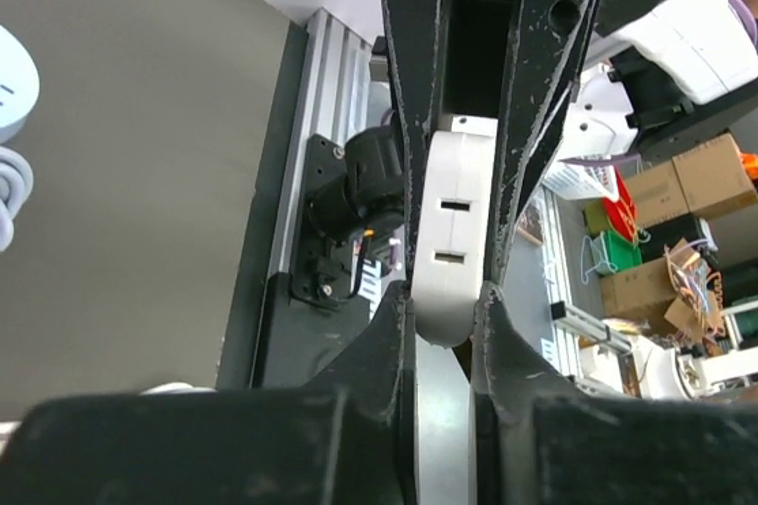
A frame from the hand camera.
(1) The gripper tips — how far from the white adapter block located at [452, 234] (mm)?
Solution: 25
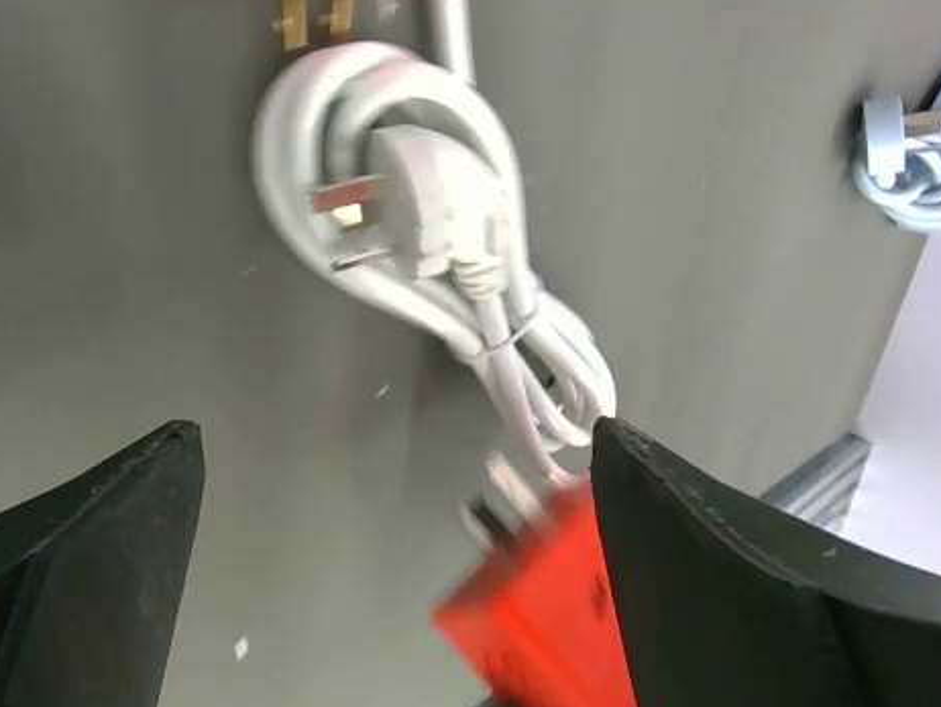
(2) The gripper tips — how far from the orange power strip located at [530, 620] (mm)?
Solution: 67
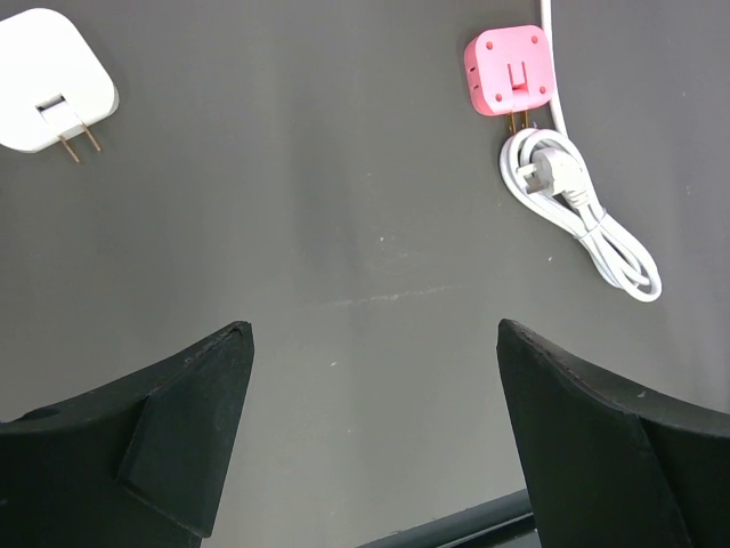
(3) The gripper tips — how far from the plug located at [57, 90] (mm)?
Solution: 217
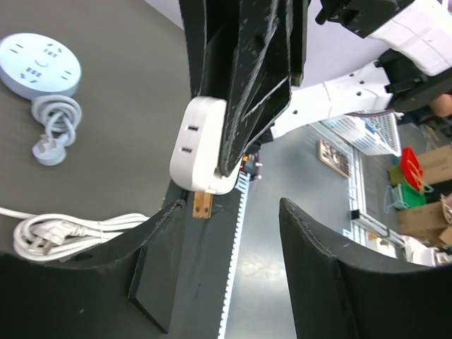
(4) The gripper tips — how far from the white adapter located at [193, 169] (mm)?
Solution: 28
